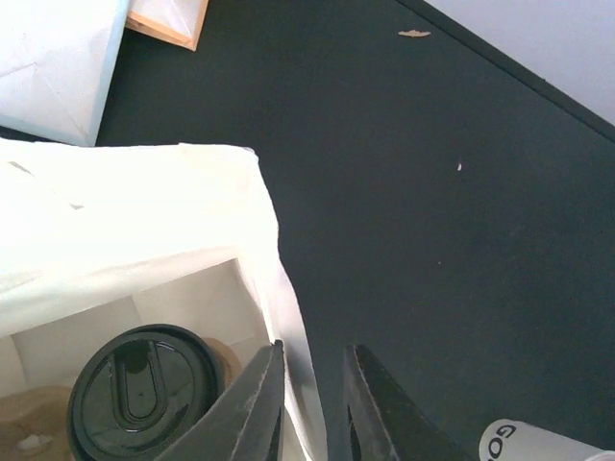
If a tracker's offset is estimated x minus true x (rightward positive), and it put the estimate on the cup @ (509,441) when the truth was the black lid @ (144,389), is the offset positive or negative?
Positive.
Printed on a clear overhead transparency and flipped over, which side of the black lid @ (144,389) would the cup @ (509,441) show up on, right or left?
Left.
